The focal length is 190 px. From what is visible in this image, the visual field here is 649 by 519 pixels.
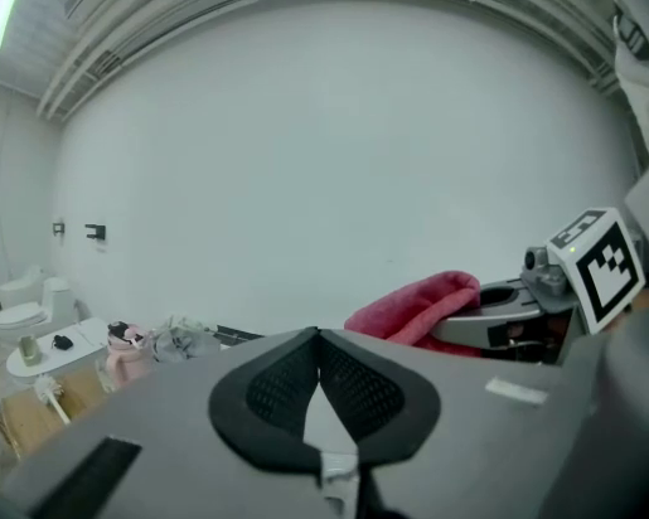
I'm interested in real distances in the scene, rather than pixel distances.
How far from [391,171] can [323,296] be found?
1.698 feet

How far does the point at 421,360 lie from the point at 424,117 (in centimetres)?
86.0

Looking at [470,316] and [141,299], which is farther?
[141,299]

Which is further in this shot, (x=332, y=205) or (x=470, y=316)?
(x=332, y=205)

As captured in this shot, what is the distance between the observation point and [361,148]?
0.621 meters

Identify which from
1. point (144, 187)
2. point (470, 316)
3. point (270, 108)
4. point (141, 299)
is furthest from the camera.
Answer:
point (141, 299)

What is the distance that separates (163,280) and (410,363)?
1.096 meters

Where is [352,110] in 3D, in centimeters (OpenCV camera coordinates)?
(11.9, -57.6, 60.4)

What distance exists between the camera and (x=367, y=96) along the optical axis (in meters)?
0.591

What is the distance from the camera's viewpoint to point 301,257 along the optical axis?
68.7 cm

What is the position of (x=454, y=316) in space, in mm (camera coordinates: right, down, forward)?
(116, 53, 153)

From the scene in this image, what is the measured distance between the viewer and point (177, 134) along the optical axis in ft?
2.219

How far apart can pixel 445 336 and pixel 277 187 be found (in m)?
0.677

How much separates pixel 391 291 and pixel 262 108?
0.906 metres

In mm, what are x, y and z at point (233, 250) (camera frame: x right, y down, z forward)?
(-363, -33, 710)

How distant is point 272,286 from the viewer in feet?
2.332

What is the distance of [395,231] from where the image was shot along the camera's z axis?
25.50 inches

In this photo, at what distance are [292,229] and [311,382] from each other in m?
0.612

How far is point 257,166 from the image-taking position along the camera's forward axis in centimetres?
66.2

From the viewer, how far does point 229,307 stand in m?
0.743

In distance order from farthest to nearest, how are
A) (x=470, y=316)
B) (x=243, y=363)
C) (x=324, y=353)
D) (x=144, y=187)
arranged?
(x=144, y=187) → (x=470, y=316) → (x=324, y=353) → (x=243, y=363)

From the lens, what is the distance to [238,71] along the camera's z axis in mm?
613

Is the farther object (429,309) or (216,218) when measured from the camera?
(216,218)
